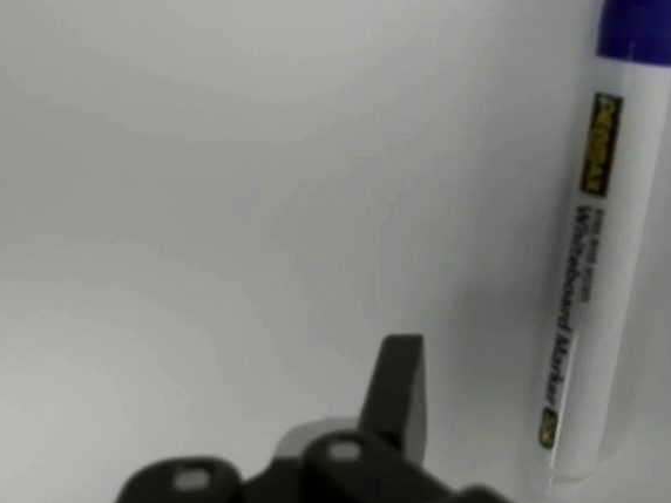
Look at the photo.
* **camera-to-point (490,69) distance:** 17.3 cm.
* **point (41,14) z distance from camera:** 19.2 cm.
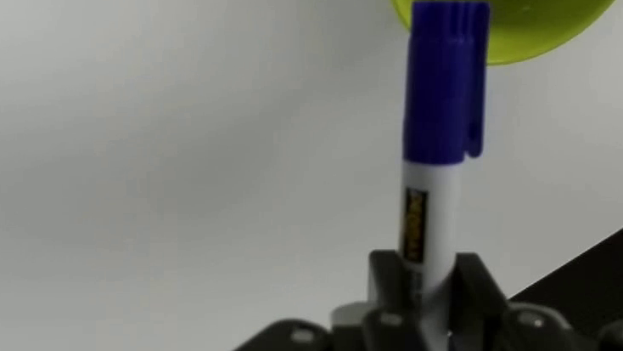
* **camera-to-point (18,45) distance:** 34.2 cm.
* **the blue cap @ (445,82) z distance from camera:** 14.5 cm.
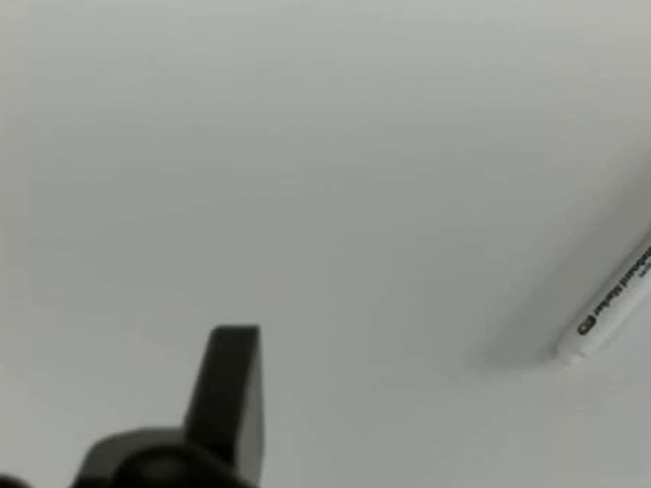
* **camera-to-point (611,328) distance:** 44.2 cm.
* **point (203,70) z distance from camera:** 44.0 cm.
